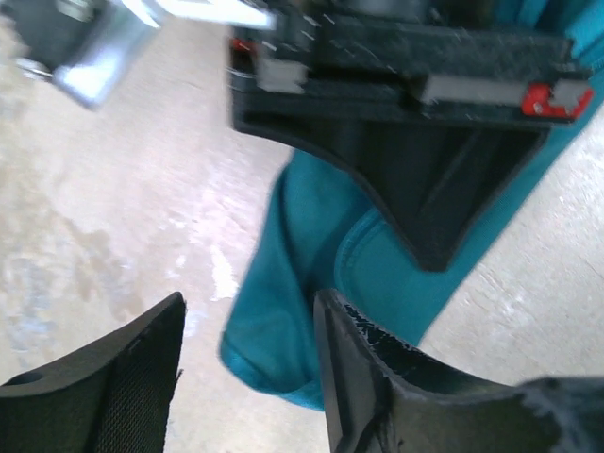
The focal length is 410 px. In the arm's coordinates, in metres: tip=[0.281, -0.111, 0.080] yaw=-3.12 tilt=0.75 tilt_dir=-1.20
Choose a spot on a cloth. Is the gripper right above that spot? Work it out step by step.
Cloth: pixel (330, 247)
Going straight down, the gripper lands at: (291, 270)
Error right in the image ≈ 0.018 m
Error up in the image ≈ 0.012 m
Image right, in the arm's axes = (cos(yaw), sin(yaw)) = (cos(-3.12), sin(-3.12)) = (-1.000, -0.022)
Image up, in the arm's axes = (-sin(yaw), cos(yaw)) = (0.022, -1.000)
Move = error right * image right + error up * image up = 0.018 * (-1.000, -0.022) + 0.012 * (0.022, -1.000) = (-0.018, -0.012) m
Goal = tip + move = (0.281, -0.111) + (-0.018, -0.012) = (0.263, -0.123) m
Distance to move = sqrt((-0.018)^2 + (-0.012)^2) = 0.022 m
Lined up (within 0.02 m)? 0.022 >= 0.02, so no
